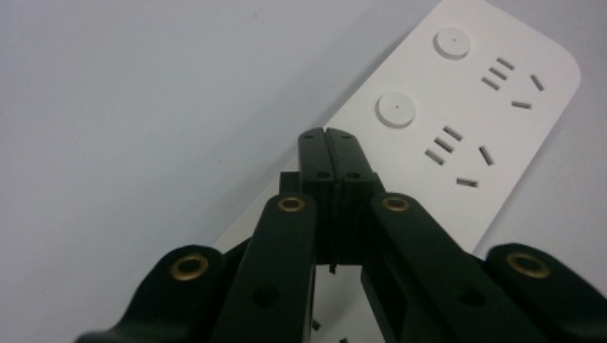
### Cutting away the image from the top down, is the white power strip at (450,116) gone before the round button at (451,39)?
no

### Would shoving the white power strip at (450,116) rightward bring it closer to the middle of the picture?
no

